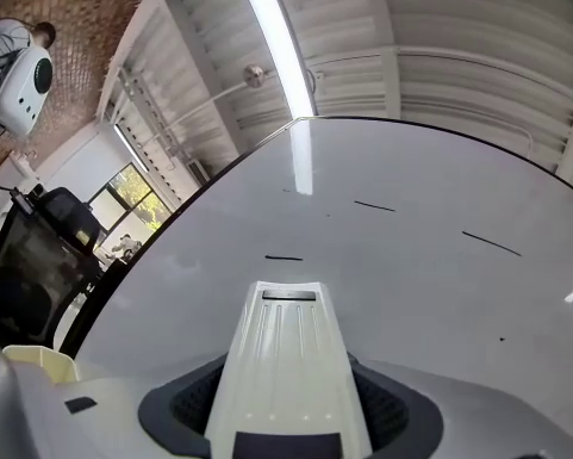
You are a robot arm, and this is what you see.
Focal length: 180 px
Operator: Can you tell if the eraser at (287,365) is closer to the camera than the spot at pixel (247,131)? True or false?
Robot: true
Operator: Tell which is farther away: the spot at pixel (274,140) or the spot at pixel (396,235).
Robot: My answer is the spot at pixel (274,140).
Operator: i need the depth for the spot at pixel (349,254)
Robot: I'd say 5.6 inches.
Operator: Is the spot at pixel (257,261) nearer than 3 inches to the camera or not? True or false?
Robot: false
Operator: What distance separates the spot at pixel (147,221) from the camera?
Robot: 144.7 inches, roughly.
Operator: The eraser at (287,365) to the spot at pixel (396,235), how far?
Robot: About 5.4 inches apart.
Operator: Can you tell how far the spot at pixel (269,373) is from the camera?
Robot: The camera is 2.2 inches from the spot at pixel (269,373).
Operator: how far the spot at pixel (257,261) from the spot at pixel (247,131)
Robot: Roughly 91.3 inches in a straight line.
